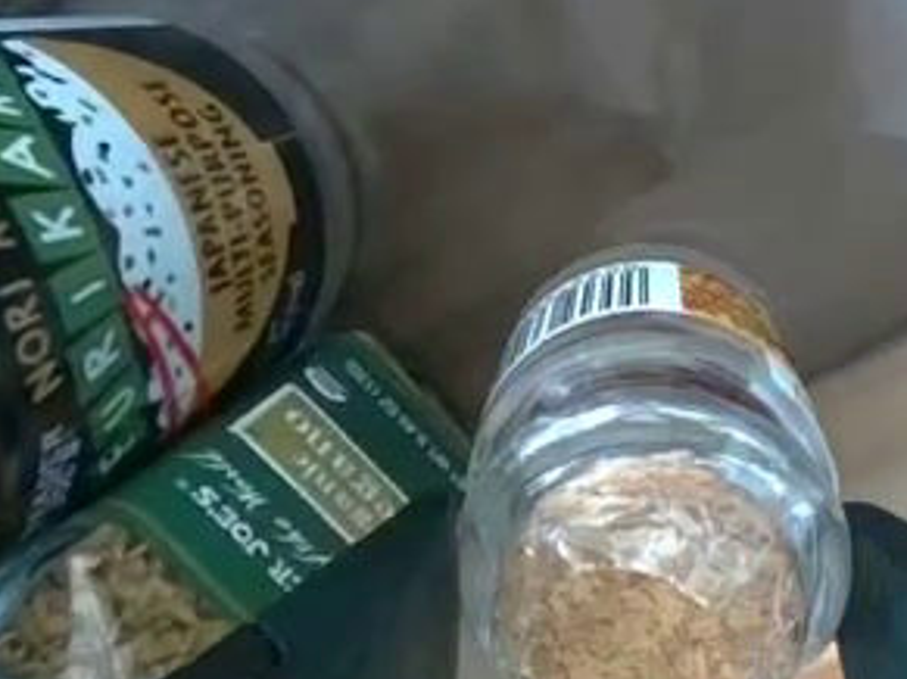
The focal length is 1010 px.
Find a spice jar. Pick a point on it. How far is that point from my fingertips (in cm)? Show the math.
Where the fingertips would meet: pixel (648, 540), depth ≈ 11.0 cm
Spice jar: pixel (652, 512), depth ≈ 8.9 cm
Ahead = object depth - fingertip depth = 8.9 - 11.0 = -2.1 cm
Right of the fingertips ≈ -0.1 cm
Down from the fingertips ≈ -0.6 cm
Total distance = sqrt(ahead^2 + right^2 + down^2) = sqrt((-2.1)^2 + (-0.1)^2 + (-0.6)^2) = 2.2 cm
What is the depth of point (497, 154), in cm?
15.7
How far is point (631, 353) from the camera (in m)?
0.102
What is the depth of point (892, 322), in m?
0.155
